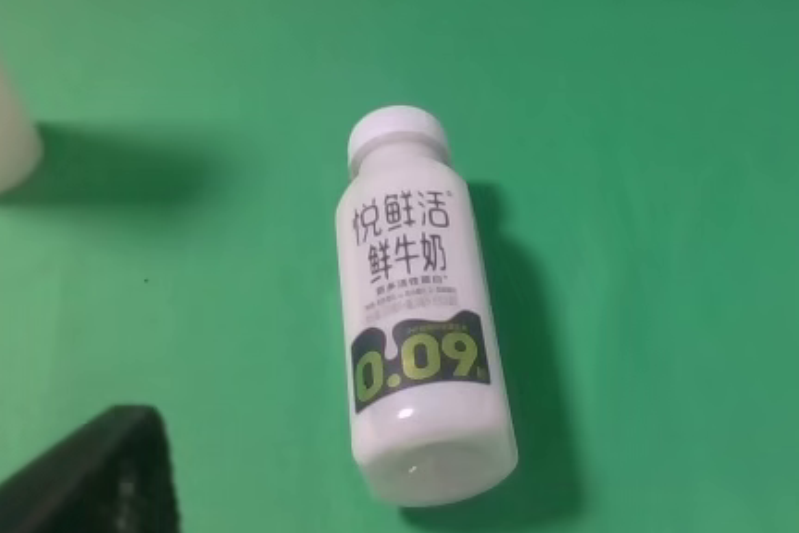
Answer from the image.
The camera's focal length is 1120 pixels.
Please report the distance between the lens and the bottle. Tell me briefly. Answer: The distance between the lens and the bottle is 37.1 centimeters.
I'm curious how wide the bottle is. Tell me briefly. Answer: The span of the bottle from edge to edge is 5.0 centimeters.
